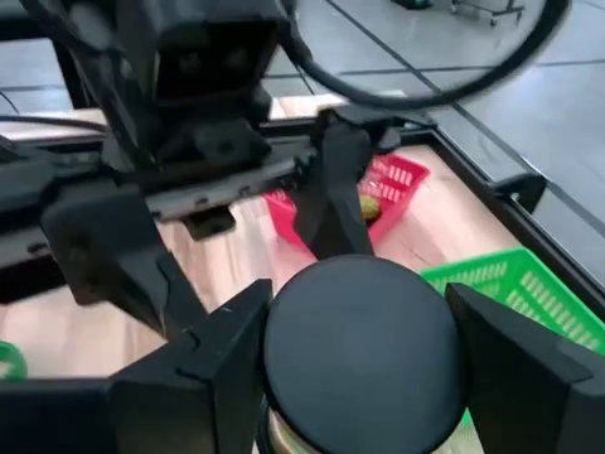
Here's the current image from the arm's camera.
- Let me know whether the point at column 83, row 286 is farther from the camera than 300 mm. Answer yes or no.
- no
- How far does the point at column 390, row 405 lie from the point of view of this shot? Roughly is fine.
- ~80 mm
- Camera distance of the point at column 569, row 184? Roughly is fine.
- ~2134 mm
